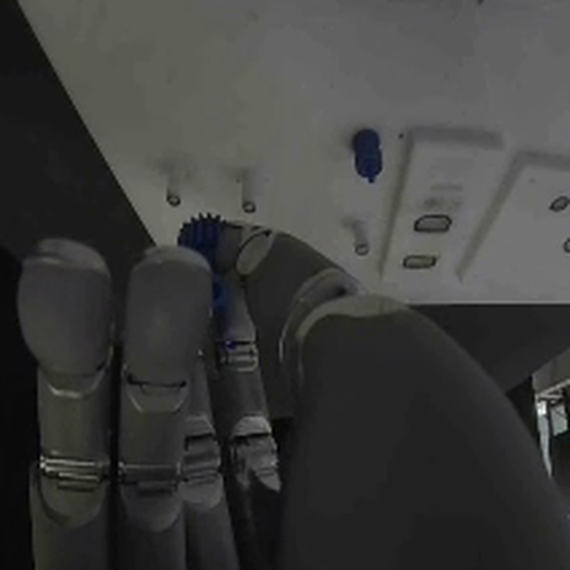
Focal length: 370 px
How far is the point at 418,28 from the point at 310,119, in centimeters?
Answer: 6.1 centimeters
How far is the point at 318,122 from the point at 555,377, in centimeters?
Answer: 167.6 centimeters
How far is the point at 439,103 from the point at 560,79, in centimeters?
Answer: 6.2 centimeters
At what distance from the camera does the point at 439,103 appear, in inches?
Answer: 6.3 inches
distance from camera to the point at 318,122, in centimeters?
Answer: 17.3 centimeters
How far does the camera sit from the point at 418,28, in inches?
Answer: 5.2 inches
